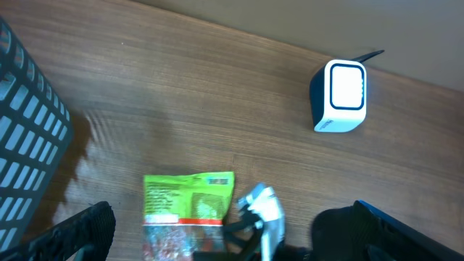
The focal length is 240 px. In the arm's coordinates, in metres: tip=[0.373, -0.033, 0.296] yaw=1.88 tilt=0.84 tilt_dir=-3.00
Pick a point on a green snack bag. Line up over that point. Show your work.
Green snack bag: pixel (187, 199)
Where the gripper would land: (195, 219)
Offset right in the image ≈ -0.014 m
Offset up in the image ≈ 0.029 m
Image right, in the arm's axes = (cos(yaw), sin(yaw)) = (cos(1.88), sin(1.88)) = (-0.304, 0.953)
Image up, in the arm's axes = (-sin(yaw), cos(yaw)) = (-0.953, -0.304)
Move = offset right × image right + offset up × image up = -0.014 × (-0.304, 0.953) + 0.029 × (-0.953, -0.304) = (-0.023, -0.022) m
Goal = tip + move = (0.373, -0.033) + (-0.023, -0.022) = (0.350, -0.055) m
Distance to move = √((-0.023)² + (-0.022)²) = 0.032 m
Already lined up (within 0.02 m)? 0.032 ≥ 0.02, so no
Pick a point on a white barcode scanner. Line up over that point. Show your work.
White barcode scanner: pixel (338, 82)
Where the gripper would land: (195, 219)
Offset right in the image ≈ 0.241 m
Offset up in the image ≈ 0.237 m
Image right, in the arm's axes = (cos(yaw), sin(yaw)) = (cos(1.88), sin(1.88)) = (-0.304, 0.953)
Image up, in the arm's axes = (-sin(yaw), cos(yaw)) = (-0.953, -0.304)
Move = offset right × image right + offset up × image up = 0.241 × (-0.304, 0.953) + 0.237 × (-0.953, -0.304) = (-0.299, 0.158) m
Goal = tip + move = (0.373, -0.033) + (-0.299, 0.158) = (0.074, 0.125) m
Distance to move = √((-0.299)² + 0.158²) = 0.338 m
Already lined up (within 0.02 m)? 0.338 ≥ 0.02, so no
